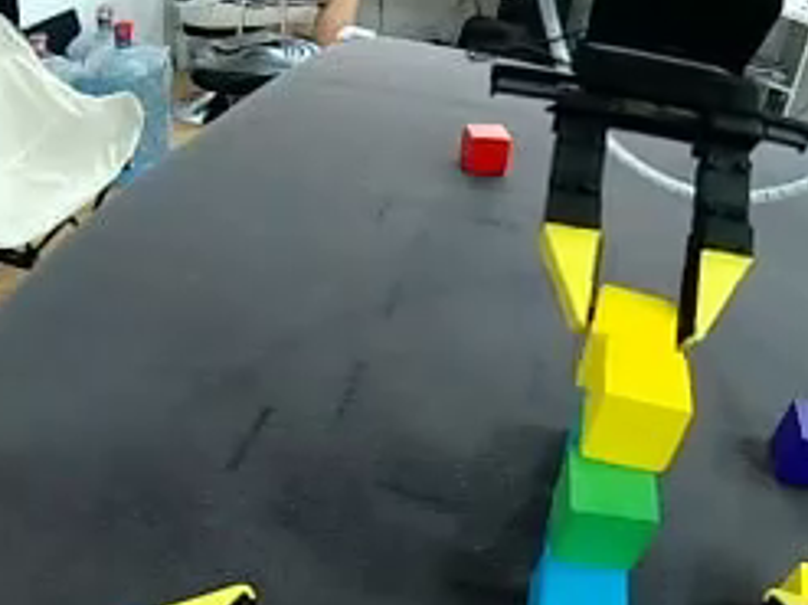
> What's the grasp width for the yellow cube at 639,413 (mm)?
34 mm or so.
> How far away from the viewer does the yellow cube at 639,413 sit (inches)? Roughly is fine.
9 in from the camera.
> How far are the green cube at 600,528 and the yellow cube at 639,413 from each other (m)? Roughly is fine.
Around 0.04 m, point to point.
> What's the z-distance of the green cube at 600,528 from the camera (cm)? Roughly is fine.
Depth: 22 cm.
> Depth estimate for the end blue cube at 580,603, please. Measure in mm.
It's roughly 220 mm from the lens.
